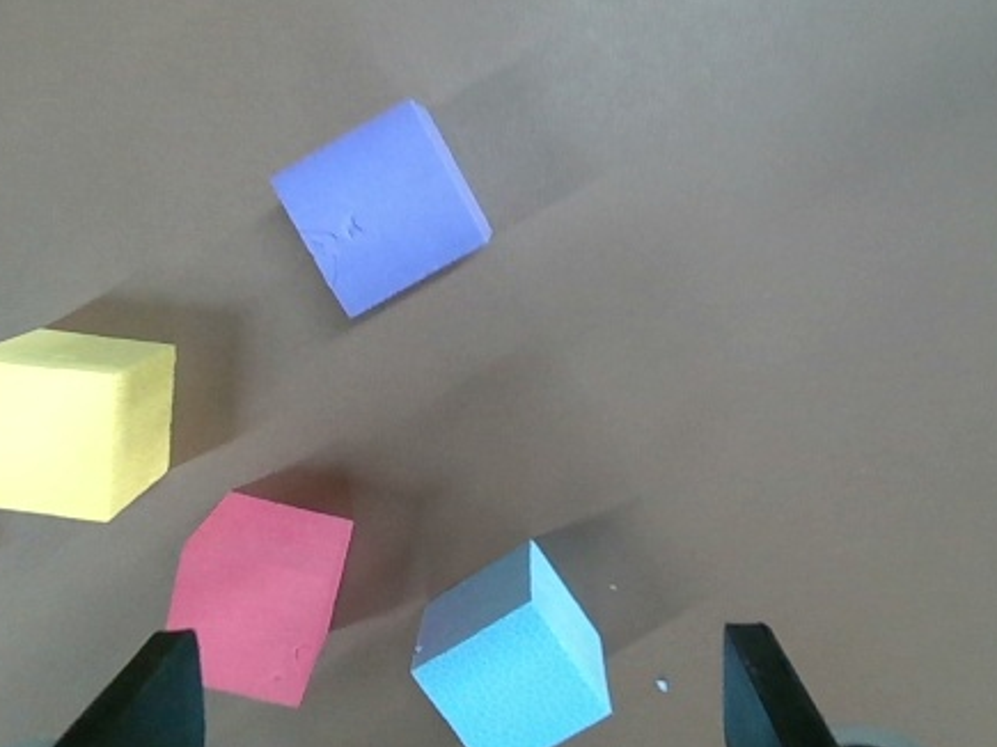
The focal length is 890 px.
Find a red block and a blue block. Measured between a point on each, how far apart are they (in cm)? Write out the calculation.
Red block: pixel (257, 578), depth ≈ 35.0 cm
Blue block: pixel (381, 202), depth ≈ 32.6 cm
Offset in the image plane ≈ 15.5 cm
Depth offset = 35.0 - 32.6 = 2.4 cm
Straight-line distance = √(offset in the image plane² + depth offset²) = √(15.5² + 2.4²) = 15.7 cm
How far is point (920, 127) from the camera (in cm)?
37.5
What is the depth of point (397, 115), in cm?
32.2
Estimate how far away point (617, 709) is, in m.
0.423
